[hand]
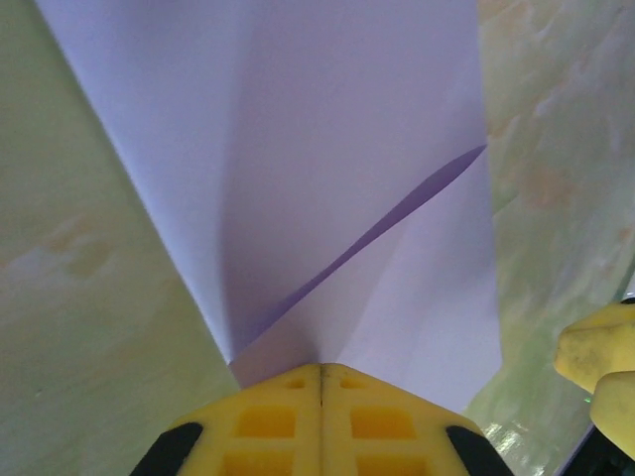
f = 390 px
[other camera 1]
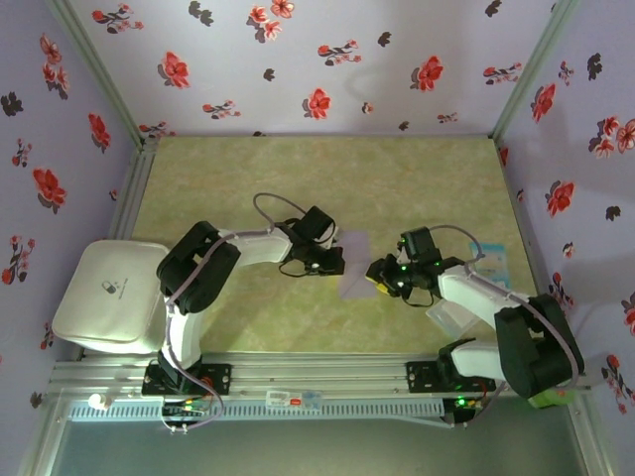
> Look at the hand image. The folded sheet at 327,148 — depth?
8.6 cm.
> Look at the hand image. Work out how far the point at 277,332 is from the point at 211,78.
5.5 cm.
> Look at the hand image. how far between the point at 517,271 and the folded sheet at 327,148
10.8 cm.
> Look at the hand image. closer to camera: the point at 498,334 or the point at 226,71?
The point at 226,71.
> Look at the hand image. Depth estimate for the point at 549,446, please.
23.8 cm.
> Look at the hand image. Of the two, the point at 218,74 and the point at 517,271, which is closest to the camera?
The point at 218,74.
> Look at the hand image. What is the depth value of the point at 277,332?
9.0 cm.
